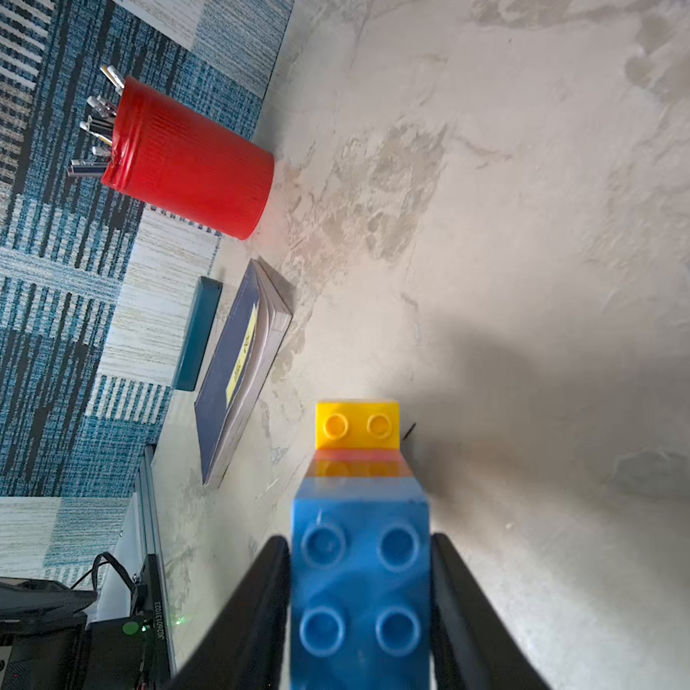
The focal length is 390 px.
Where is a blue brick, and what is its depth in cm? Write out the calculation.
Position in the image: (361, 521)
Edge pixels: (292, 583), (429, 583)
Span in the image = 429 - 292 = 137 px
True span ≈ 2.9 cm
Depth = focal length · true span / span in the image = 390 · 2.9 / 137 = 8.3 cm
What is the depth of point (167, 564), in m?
0.456
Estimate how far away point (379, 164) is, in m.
0.276
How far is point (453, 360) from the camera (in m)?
0.187
